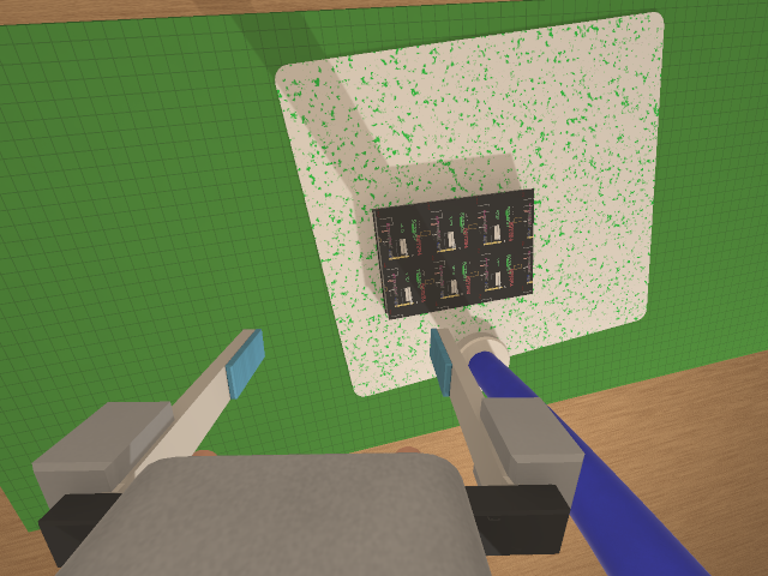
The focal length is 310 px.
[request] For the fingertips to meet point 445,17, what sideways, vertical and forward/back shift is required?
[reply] right: 9.5cm; up: 24.7cm; forward: 31.1cm
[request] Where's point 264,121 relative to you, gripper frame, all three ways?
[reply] left: 11.1cm; up: 13.3cm; forward: 27.5cm
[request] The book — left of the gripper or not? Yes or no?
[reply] no
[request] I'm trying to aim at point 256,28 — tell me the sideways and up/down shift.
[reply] left: 11.0cm; up: 22.2cm
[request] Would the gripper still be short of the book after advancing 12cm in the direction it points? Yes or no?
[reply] yes
